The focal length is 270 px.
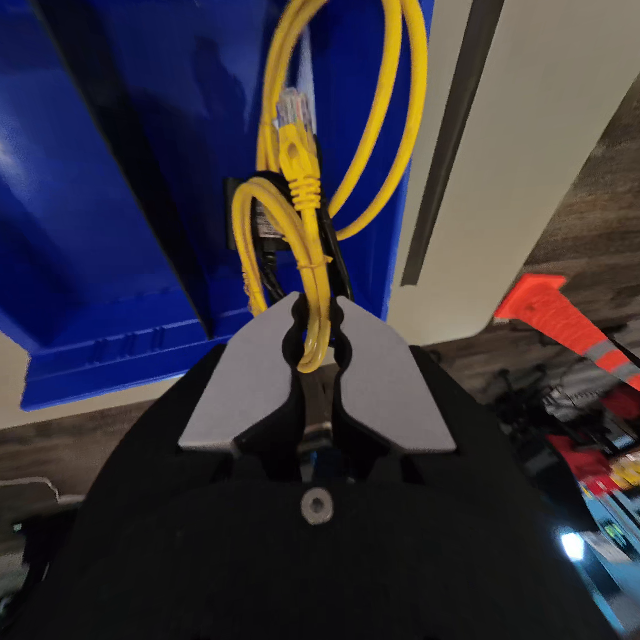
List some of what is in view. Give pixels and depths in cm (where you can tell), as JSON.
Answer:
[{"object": "pale bench", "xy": [519, 138], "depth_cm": 24.9}, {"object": "dark divider", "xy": [149, 207], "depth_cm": 16.2}, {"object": "orange cone", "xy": [568, 322], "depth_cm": 131.6}, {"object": "yellow ethernet cord", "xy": [313, 332]}, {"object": "small black block", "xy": [263, 221], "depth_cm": 14.6}, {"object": "yellow ribbed boot", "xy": [294, 138], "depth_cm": 10.5}]

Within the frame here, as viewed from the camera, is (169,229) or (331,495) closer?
(331,495)

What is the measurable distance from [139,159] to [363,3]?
5.78 inches

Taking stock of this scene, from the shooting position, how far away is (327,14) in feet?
0.513

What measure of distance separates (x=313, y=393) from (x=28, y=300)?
4.003 ft

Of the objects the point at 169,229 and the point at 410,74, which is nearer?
the point at 410,74

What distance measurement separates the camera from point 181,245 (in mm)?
208

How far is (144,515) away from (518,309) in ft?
6.025

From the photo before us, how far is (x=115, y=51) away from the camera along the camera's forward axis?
0.157 metres

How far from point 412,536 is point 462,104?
11.50 inches

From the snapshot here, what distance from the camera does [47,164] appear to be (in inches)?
7.20

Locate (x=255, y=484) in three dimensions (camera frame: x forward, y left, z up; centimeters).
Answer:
(5.2, 1.2, -3.2)

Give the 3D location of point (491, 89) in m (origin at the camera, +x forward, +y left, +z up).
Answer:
(0.216, -0.138, 0.186)

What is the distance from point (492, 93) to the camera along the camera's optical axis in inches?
8.59

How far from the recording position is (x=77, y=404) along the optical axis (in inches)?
13.65

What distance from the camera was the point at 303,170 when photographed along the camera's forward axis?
0.109 metres

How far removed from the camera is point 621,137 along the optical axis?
3.323ft

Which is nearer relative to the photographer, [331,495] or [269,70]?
[331,495]
